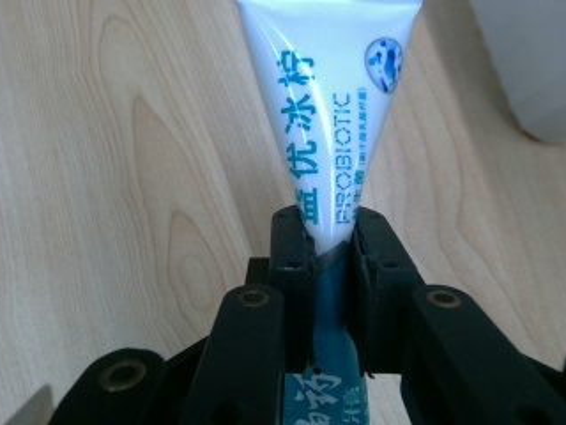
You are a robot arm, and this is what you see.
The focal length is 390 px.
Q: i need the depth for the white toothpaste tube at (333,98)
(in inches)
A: Estimated at 3.0 in.
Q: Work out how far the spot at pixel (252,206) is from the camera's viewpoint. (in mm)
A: Depth: 173 mm.
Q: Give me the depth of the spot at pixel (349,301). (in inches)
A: It's roughly 3.6 in from the lens.
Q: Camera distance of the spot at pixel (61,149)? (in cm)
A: About 17.2 cm.
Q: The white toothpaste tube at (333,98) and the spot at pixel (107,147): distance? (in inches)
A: Around 5.2 in, point to point.
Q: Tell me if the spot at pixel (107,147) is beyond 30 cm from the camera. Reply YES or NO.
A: NO.
